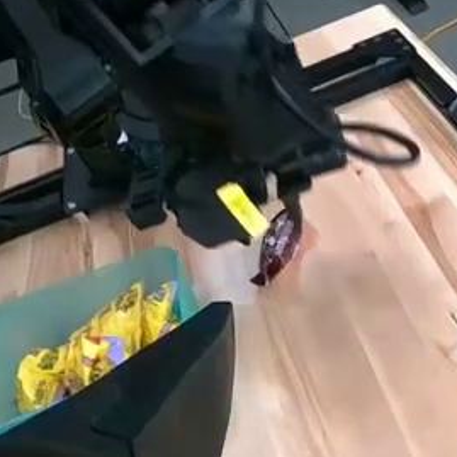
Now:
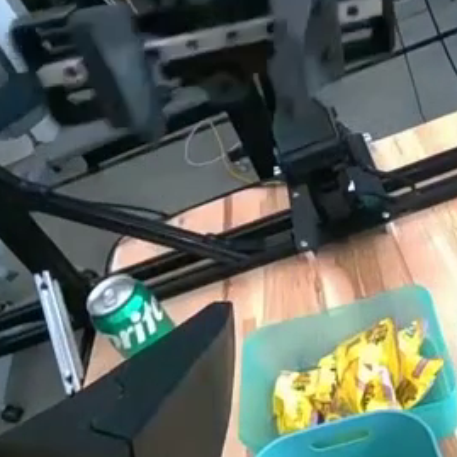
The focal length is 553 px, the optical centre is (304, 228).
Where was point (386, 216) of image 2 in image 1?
[162, 171]
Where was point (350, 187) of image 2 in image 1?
[121, 139]
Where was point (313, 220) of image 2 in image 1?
[85, 177]
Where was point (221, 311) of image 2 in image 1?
on the gripper
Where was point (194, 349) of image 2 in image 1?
on the gripper
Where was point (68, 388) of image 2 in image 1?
out of view
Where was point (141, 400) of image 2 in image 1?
on the gripper
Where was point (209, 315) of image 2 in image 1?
on the gripper
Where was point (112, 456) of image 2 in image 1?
on the gripper
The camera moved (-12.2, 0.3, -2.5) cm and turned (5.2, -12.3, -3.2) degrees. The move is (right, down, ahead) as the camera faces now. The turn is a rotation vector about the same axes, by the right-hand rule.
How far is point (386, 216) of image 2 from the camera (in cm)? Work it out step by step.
Match in image 1: (162, 171)
Lens distortion: small
Corrected for the turn = (162, 171) rotated by (-5.2, 12.3, 3.2) degrees = (286, 218)
Shift in x = 286 − 386 = -100 px
Pixels from centre = 286 − 304 = -18 px
Depth = (focal length × move right − pixels from centre × move ahead) ÷ shift = (553 × (-12.2) − (-18) × (-2.5)) ÷ (-100) = (-6746.6 − 45) ÷ (-100) = -6791.6 ÷ (-100) = 67.9 cm
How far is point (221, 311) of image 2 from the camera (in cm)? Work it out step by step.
Match in image 1: it moves with the camera, so can't triangulate
Depth by eye ≈ 9.7 cm
